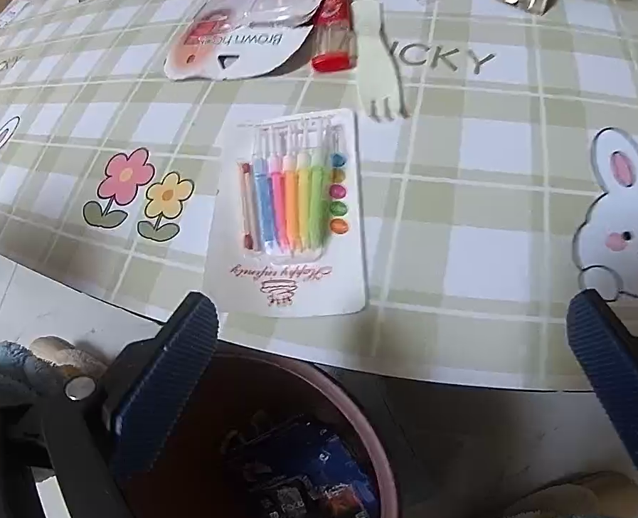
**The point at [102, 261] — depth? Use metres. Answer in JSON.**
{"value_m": 0.220}

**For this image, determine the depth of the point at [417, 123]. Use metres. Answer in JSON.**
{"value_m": 0.209}

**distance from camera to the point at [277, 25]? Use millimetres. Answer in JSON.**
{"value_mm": 256}

